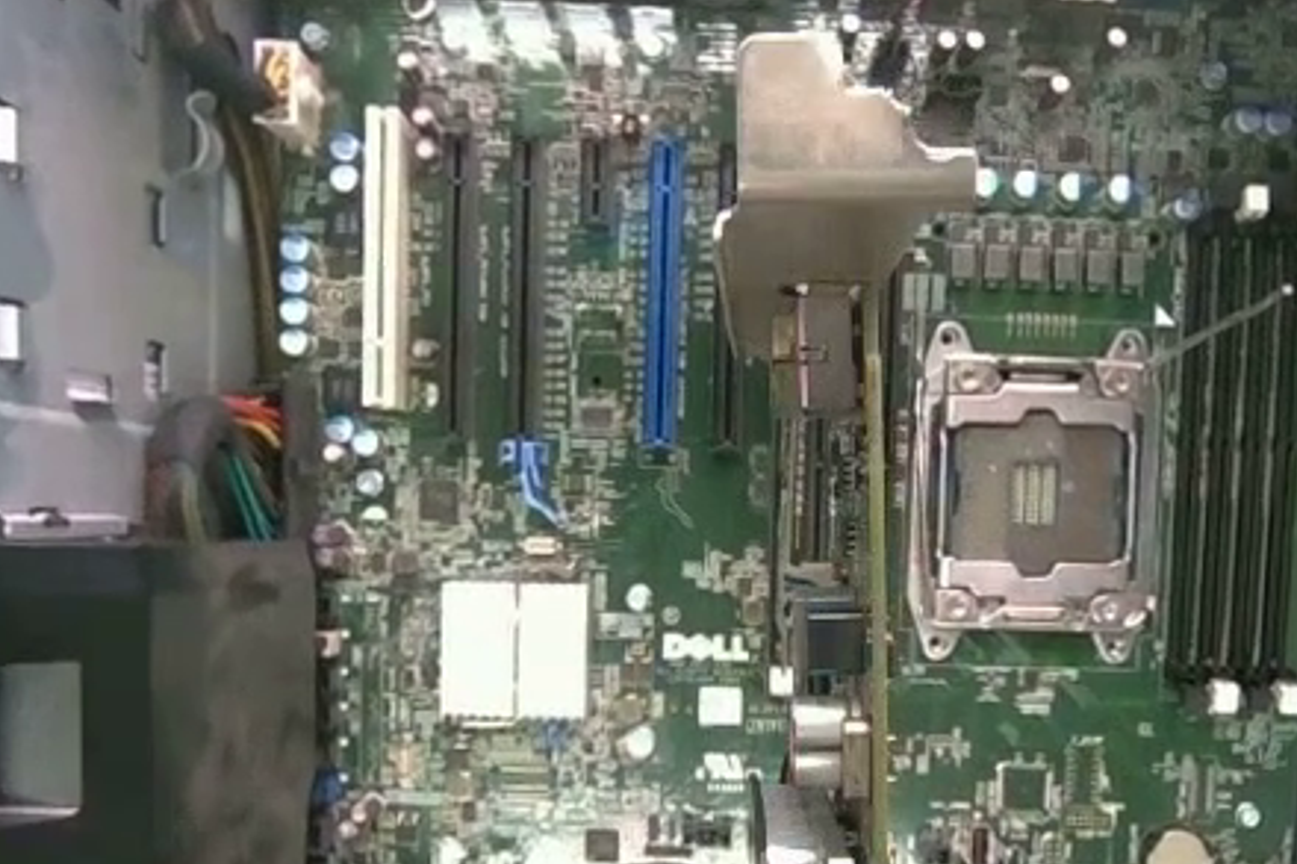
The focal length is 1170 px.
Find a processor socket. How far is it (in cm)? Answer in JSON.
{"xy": [1033, 455], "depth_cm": 35.6}
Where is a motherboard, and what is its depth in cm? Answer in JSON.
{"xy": [593, 549], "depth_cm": 35.6}
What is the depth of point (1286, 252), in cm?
35.2
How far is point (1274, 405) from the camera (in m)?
0.357
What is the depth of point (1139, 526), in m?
0.359
